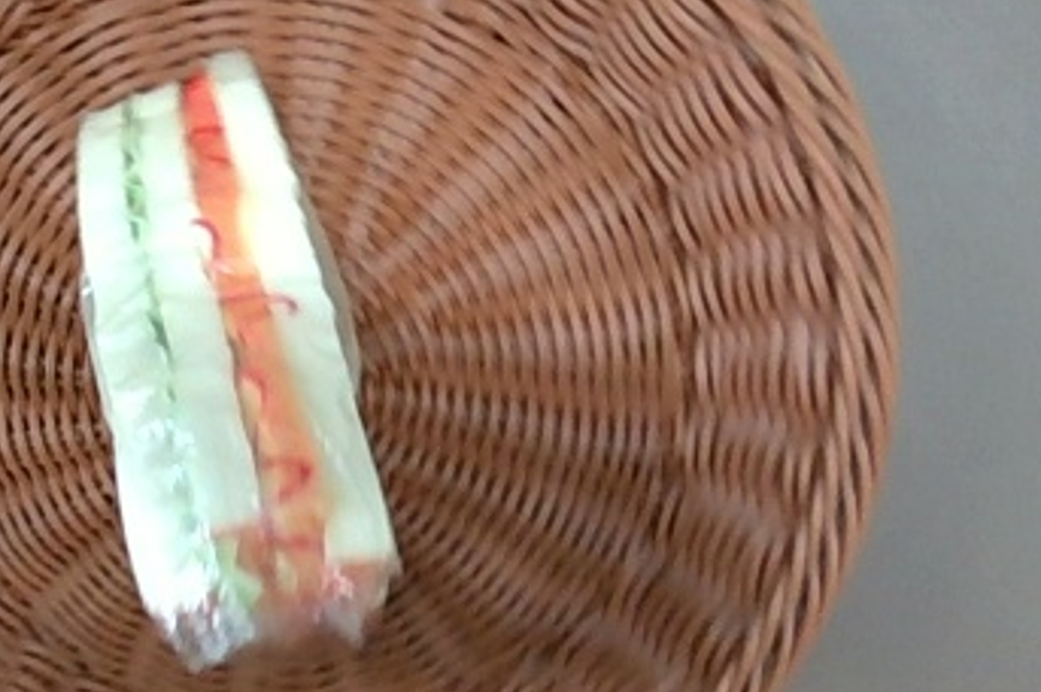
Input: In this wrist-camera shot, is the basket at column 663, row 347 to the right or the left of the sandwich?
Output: right
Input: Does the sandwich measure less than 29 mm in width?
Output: no
